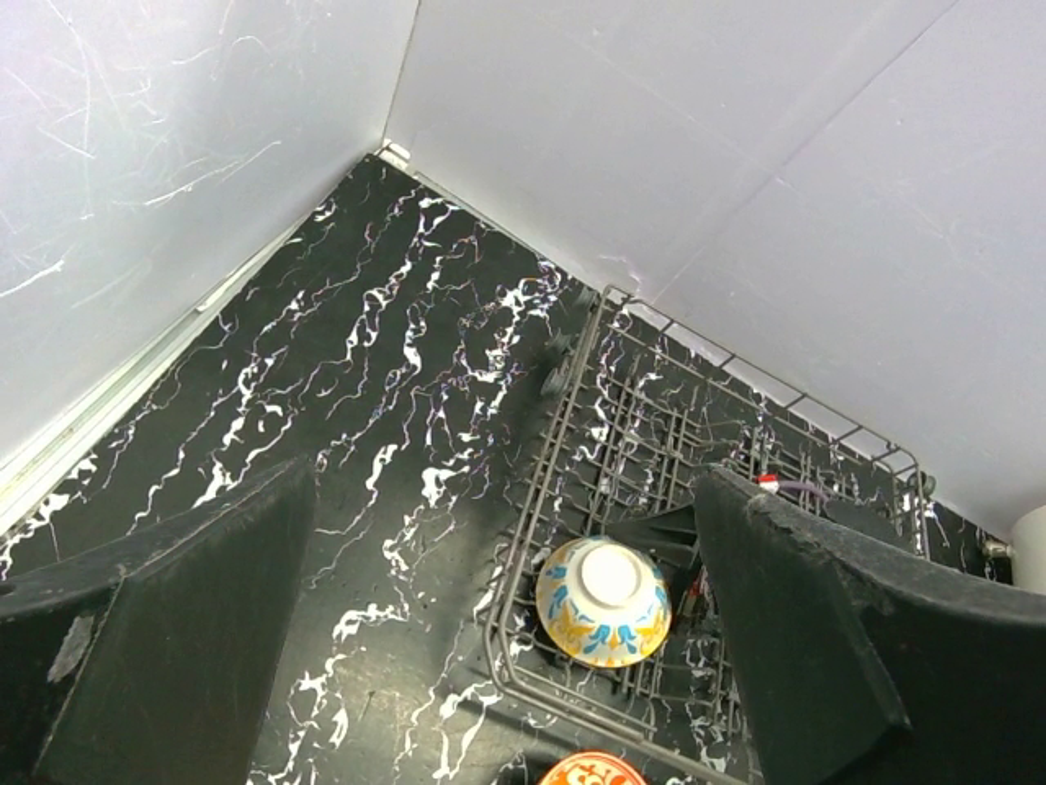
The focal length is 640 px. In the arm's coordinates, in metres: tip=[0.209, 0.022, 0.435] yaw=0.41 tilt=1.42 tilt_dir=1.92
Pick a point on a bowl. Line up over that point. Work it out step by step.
Bowl: at (605, 609)
Where the gripper would land: (294, 684)
Gap right in the image: about 0.235 m
Gap up in the image: about 0.064 m
Image right, in the arm's axes = (cos(yaw), sin(yaw)) = (cos(0.41), sin(0.41)) = (0.917, 0.399)
Image up, in the arm's axes = (-sin(yaw), cos(yaw)) = (-0.399, 0.917)
Move = gap right * image right + gap up * image up = 0.235 * (0.917, 0.399) + 0.064 * (-0.399, 0.917) = (0.190, 0.152) m
New position = tip + move = (0.209, 0.022) + (0.190, 0.152) = (0.399, 0.174) m
Distance to move = sqrt(0.190^2 + 0.152^2) = 0.243 m
Lined up before moving (within 0.02 m)? 0.243 >= 0.02, so no
